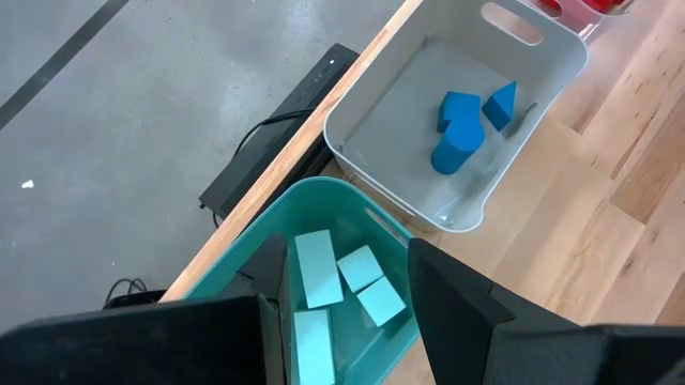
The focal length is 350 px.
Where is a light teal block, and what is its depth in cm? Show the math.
Position in the image: (317, 266)
Opposite edges: (310, 234), (326, 304)
Size in pixels = √((326 - 310)² + (304 - 234)²) = 72 px
True size ≈ 5.8 cm
Depth = focal length × true size / size in pixels = 350 × 5.8 / 72 = 28.2 cm
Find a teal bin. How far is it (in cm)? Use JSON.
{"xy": [322, 204], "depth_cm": 29.1}
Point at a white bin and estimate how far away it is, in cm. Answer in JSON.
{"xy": [451, 52], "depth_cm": 35.1}
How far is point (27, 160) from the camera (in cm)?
125.4
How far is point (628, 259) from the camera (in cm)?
30.8
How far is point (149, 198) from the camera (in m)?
1.204
